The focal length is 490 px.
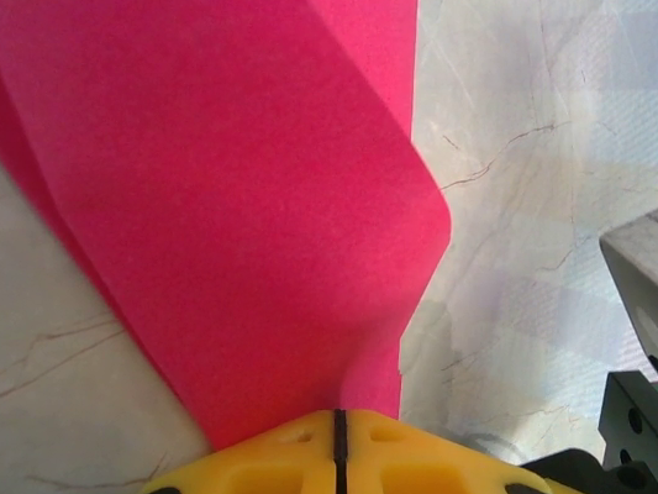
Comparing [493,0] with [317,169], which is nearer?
[317,169]

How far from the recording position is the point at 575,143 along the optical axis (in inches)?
6.02

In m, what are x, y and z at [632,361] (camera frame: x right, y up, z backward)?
(0.199, -0.075, -0.311)

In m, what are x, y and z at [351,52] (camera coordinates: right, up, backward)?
(0.003, 0.030, -0.074)

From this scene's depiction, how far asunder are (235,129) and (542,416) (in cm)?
18.6

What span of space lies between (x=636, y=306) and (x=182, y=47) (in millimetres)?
98

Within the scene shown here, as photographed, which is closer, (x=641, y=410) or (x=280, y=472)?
(x=280, y=472)

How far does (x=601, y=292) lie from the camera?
0.216m

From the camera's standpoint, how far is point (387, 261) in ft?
0.298

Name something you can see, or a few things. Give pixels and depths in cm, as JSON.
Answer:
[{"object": "creased paper", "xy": [231, 177], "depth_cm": 6.5}]

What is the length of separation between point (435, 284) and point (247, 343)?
52mm

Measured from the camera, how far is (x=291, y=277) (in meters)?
0.076

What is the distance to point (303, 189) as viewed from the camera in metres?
0.074

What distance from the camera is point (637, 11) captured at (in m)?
0.166

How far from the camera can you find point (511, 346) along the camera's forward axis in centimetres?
15.3

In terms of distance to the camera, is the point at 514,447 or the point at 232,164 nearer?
the point at 232,164

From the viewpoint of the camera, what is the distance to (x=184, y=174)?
60 millimetres

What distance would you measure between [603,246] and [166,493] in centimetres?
9.2
